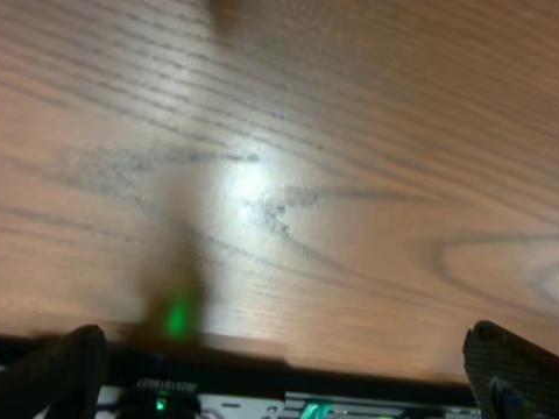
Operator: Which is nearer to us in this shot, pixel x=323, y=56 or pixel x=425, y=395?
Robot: Measured from the camera, the closer of pixel x=323, y=56 and pixel x=425, y=395 is pixel x=323, y=56.
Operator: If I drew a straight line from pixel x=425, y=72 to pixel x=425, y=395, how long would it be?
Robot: The distance from pixel x=425, y=72 to pixel x=425, y=395 is 31.8 cm.
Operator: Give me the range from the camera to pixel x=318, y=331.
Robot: Measured from the camera, pixel x=318, y=331 is 29.7 cm away.
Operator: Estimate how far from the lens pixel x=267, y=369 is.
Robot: The estimated depth of pixel x=267, y=369 from the camera is 32.9 cm.
